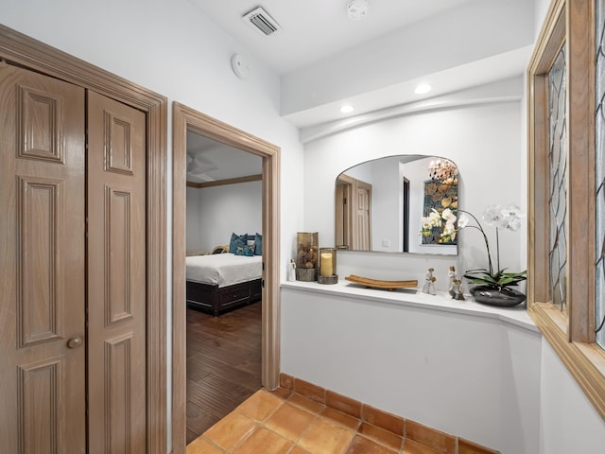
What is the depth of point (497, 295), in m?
1.57
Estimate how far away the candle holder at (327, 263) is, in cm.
227.9
